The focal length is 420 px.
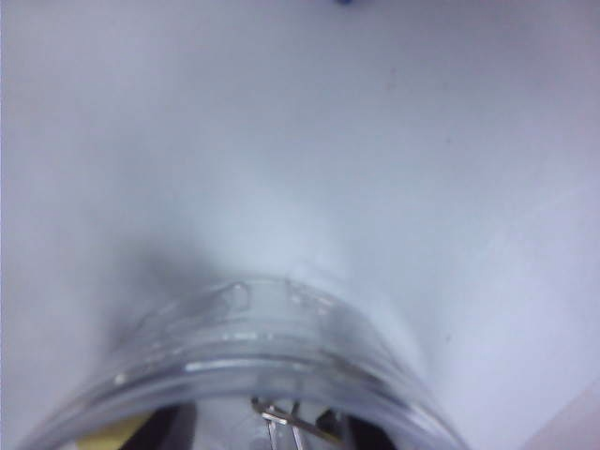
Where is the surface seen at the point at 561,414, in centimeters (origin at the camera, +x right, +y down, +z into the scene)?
(7.8, 5.8, 13.1)

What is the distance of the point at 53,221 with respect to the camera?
11.7cm

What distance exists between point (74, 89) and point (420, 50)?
0.095 metres

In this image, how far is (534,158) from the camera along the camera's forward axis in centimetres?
12.3

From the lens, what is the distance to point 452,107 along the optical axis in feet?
0.395

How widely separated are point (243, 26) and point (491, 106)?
0.072 meters

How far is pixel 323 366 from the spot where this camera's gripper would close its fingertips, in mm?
30

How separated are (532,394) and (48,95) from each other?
16.3 cm

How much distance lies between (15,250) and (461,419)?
137 mm

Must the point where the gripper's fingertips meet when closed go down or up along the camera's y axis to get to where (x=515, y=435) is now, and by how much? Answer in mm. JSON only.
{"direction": "down", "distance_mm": 26}

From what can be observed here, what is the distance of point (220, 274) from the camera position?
12.1cm

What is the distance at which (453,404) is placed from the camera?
12.8cm

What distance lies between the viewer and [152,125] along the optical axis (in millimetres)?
116

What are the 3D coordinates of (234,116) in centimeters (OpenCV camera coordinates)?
(-2.0, -3.0, 11.7)

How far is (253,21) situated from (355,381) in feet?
0.345

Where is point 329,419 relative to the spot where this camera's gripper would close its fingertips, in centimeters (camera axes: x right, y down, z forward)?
(1.6, 1.8, 3.0)

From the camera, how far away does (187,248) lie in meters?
0.120

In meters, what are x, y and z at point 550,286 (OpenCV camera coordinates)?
(0.072, 0.018, 0.127)

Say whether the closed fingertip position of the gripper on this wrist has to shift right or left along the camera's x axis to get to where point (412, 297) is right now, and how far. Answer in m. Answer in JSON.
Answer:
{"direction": "right", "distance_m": 0.040}

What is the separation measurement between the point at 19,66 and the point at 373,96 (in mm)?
96

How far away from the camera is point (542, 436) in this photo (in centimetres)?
13.1

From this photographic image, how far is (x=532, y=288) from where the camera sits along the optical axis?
127 mm
